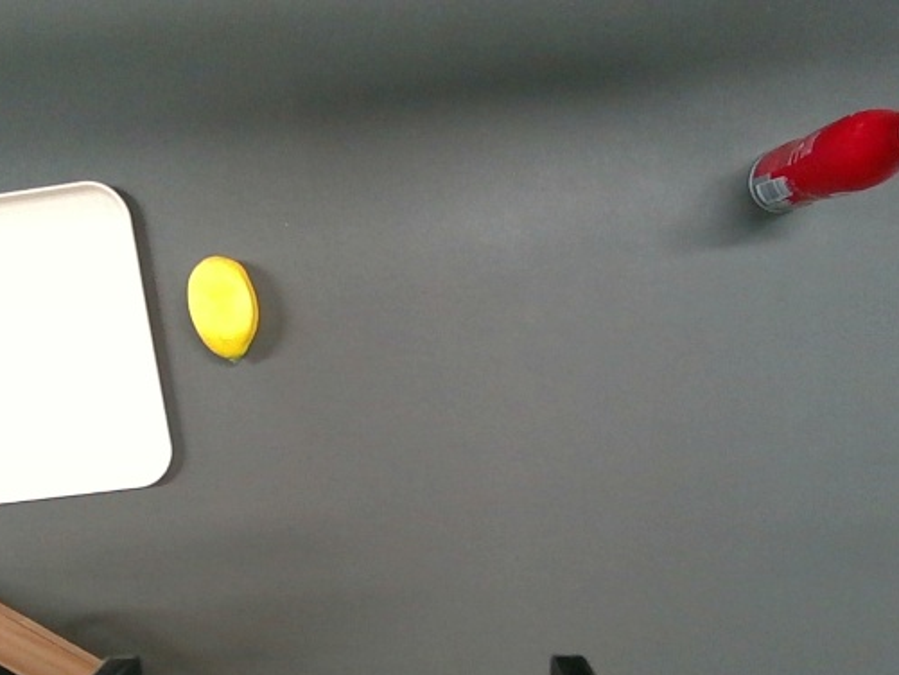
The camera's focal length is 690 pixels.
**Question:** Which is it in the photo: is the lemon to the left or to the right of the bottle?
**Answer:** Left

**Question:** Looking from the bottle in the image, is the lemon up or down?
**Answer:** Down

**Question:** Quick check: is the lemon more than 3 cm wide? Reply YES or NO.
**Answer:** YES

